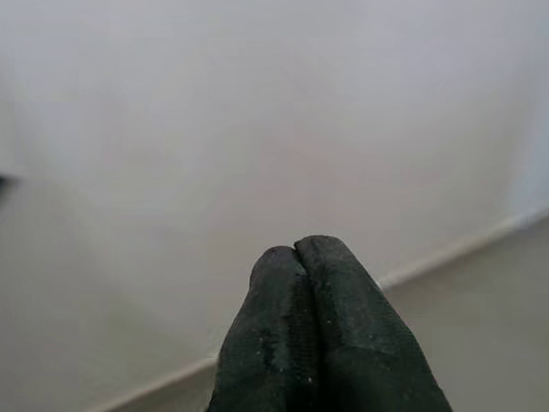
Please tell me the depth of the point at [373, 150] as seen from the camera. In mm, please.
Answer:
833 millimeters
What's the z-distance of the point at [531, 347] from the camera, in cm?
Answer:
84.8 centimeters
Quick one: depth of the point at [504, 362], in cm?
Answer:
83.2 centimeters
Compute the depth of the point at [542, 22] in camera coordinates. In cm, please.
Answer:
83.7 centimeters
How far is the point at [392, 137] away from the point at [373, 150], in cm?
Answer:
4.7 centimeters
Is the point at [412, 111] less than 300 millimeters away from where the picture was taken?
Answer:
no
